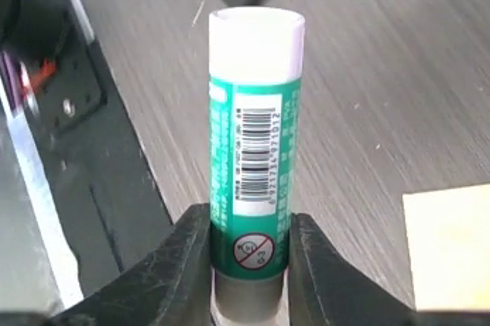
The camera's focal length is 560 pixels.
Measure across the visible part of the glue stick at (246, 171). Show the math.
True size ≈ 1.8 cm
Edges: (211, 171), (293, 171)
Apparent size = 293 - 211 = 82 px
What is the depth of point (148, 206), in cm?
46.0
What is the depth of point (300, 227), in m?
0.13
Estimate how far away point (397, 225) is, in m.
0.38
